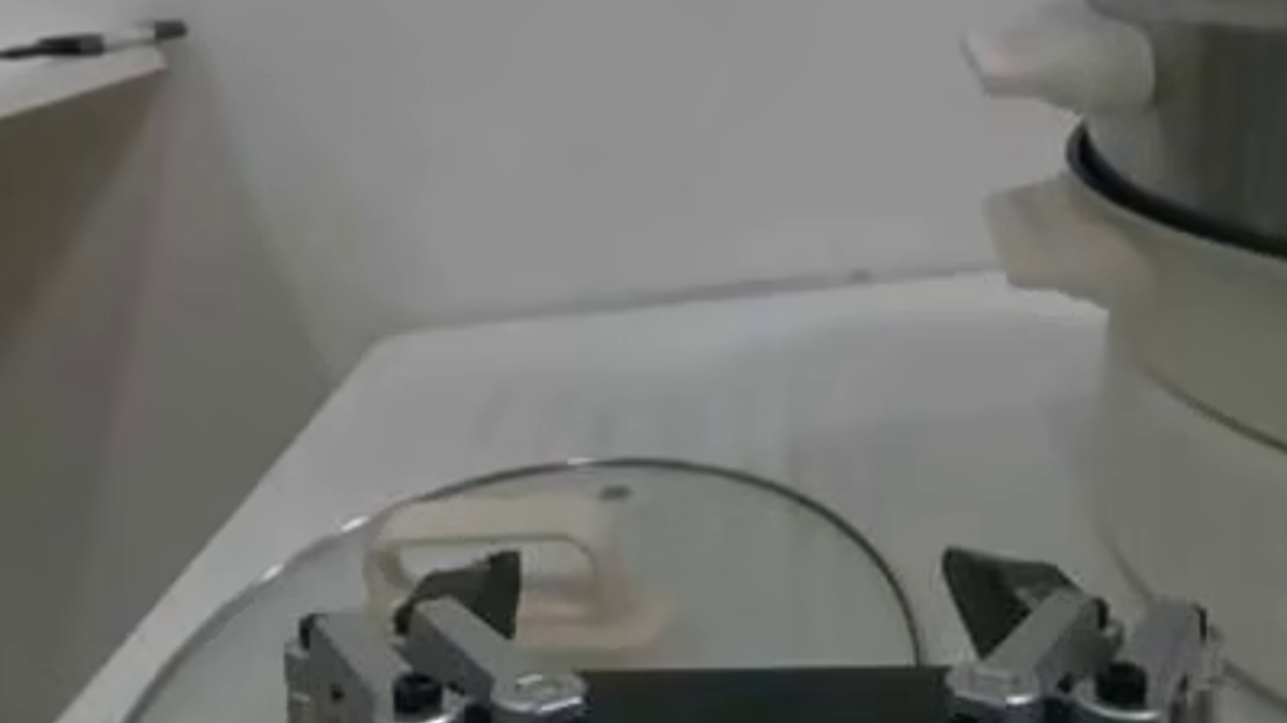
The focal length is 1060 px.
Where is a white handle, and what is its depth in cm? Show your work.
Location: (1069, 253)
Edge pixels: (1024, 286), (1101, 213)
Size in pixels = √((1101 − 1024)² + (286 − 213)²) = 106 px
Real size ≈ 3.3 cm
Distance from the camera = focal length × real size ÷ size in pixels = 1060 × 3.3 ÷ 106 = 33.0 cm
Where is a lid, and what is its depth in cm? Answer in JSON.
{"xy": [688, 566], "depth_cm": 42.0}
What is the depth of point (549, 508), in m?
0.350
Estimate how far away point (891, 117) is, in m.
0.647
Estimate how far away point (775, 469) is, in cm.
48.5
